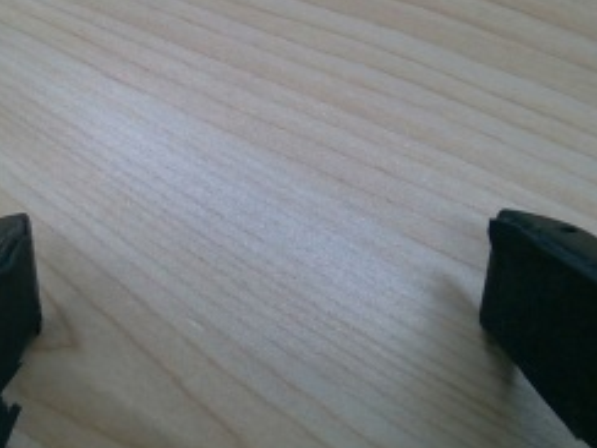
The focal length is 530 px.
Q1. How far away from the viewer does the spot at pixel (226, 62) sit?
1) 3 inches
2) 17 inches
3) 5 inches
4) 9 inches
A1. 3) 5 inches

Q2. The spot at pixel (221, 194) is how far from the camera?
1) 4 inches
2) 3 inches
A2. 1) 4 inches

Q3. The spot at pixel (103, 126) is how far from the spot at pixel (211, 175)?
1) 1 inch
2) 2 inches
A3. 1) 1 inch

Q4. Find the distance between the spot at pixel (103, 126) and the camera. Roughly is fine.
A4. 5 inches

Q5. Okay, the spot at pixel (336, 99) versus the spot at pixel (412, 373): which one's closer to the camera?
1) the spot at pixel (336, 99)
2) the spot at pixel (412, 373)
A5. 2) the spot at pixel (412, 373)

Q6. Compute the depth of the spot at pixel (211, 175) in camera coordinates.
1) 9 inches
2) 2 inches
3) 5 inches
A6. 3) 5 inches

Q7. For the log: distance between the spot at pixel (226, 62) and the spot at pixel (412, 373)?
1) 3 inches
2) 5 inches
3) 2 inches
4) 8 inches
A7. 1) 3 inches

Q8. What is the direct line distance between the spot at pixel (221, 194) and the spot at pixel (126, 148)? Roughly is fine.
A8. 1 inch

